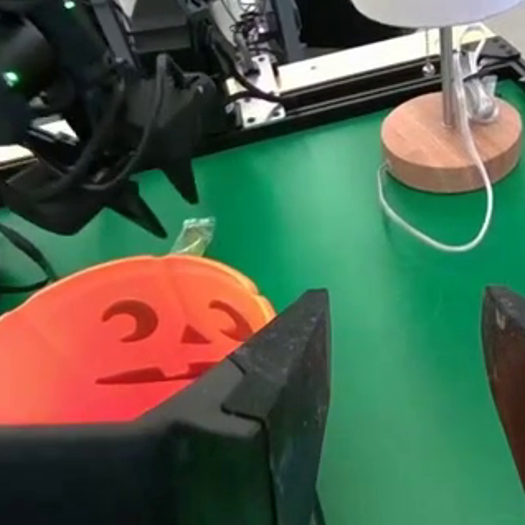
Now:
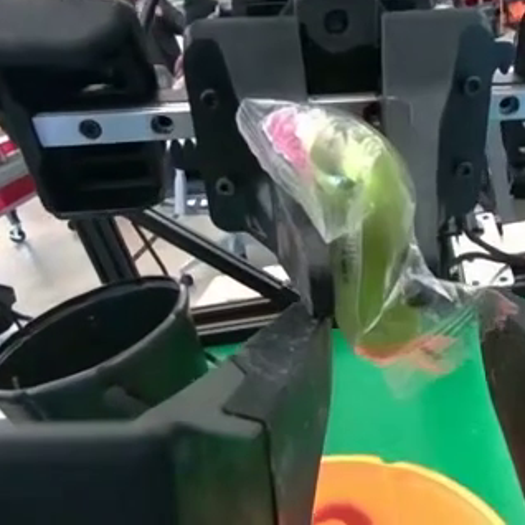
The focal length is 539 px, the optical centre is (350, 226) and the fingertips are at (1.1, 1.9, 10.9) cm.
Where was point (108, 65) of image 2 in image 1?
out of view
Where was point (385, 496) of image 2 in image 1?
[159, 284]
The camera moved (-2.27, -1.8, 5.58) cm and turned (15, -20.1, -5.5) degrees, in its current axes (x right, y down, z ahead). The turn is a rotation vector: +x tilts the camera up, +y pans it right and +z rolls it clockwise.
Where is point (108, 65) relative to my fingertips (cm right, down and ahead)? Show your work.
Match in image 1: out of view, so can't triangulate
Depth by eye ≈ 14.4 cm
Right of the camera = (x - centre x) · depth / focal length = (108 - 350) · 14.4 / 539 = -6.5 cm
Down from the camera = (y - centre y) · depth / focal length = (65 - 226) · 14.4 / 539 = -4.3 cm
From the fingertips = (right, down, depth) - fingertips = (-6.5, -4.3, 14.4) - (1.1, 1.9, 10.9) = (-7.6, -6.2, 3.5) cm
Would the fingertips close on that exact spot? no
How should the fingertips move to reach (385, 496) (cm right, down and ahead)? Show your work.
Match in image 1: (159, 284)
Lens distortion: small
Corrected for the turn = (159, 284) rotated by (-15, 20.1, 5.5) degrees = (340, 417)
Parallax in y = 417 - 496 = -79 px
Pixels from centre = 417 - 226 = 191 px
Depth = (focal length · move down - pixels from centre · move ahead) / parallax = (539 · (-1.8) - 191 · 5.58) / (-79) = (-970.2 - 1065.78) / (-79) = -2035.98 / (-79) = 25.8 cm
Right of the camera = (x - centre x) · depth / focal length = (385 - 350) · 25.8 / 539 = 1.7 cm
Down from the camera = (y - centre y) · depth / focal length = (496 - 226) · 25.8 / 539 = 12.9 cm
From the fingertips = (right, down, depth) - fingertips = (1.7, 12.9, 25.8) - (1.1, 1.9, 10.9) = (0.6, 11.0, 14.9) cm
Would the fingertips close on that exact spot? no
